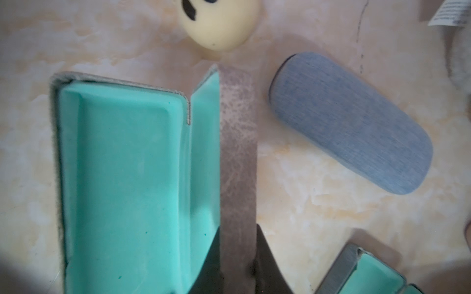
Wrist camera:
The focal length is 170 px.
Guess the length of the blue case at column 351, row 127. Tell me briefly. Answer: 16.5 cm end to end.
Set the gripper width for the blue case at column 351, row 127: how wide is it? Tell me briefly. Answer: About 6.6 cm across.
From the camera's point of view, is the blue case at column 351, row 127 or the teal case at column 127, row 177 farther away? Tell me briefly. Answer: The blue case, by depth.
